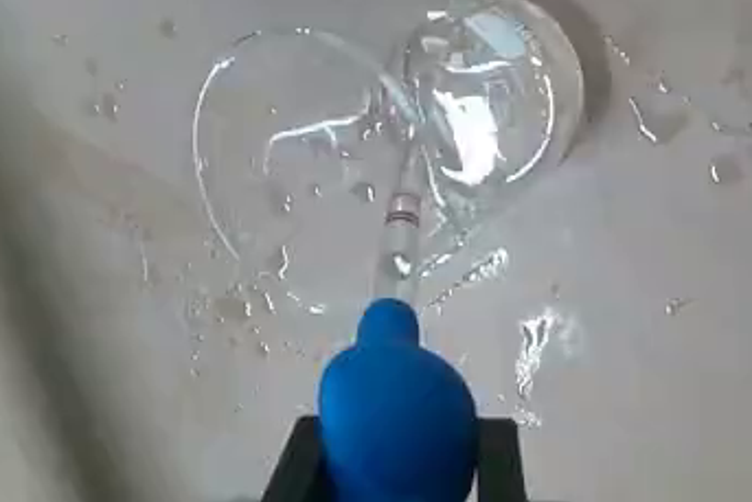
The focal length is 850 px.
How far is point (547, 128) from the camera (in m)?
0.34
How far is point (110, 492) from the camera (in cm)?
59.1
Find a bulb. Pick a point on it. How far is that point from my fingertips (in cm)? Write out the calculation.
Where the fingertips would meet: pixel (410, 458), depth: about 15.6 cm
Bulb: pixel (397, 432), depth: about 13.5 cm
Forward = object depth - fingertip depth = 13.5 - 15.6 = -2.1 cm
Right of the fingertips: about -0.1 cm
Down from the fingertips: about -1.1 cm
Distance = sqrt(forward^2 + right^2 + down^2) = sqrt((-2.1)^2 + (-0.1)^2 + (-1.1)^2) = 2.4 cm
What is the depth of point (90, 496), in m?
0.61
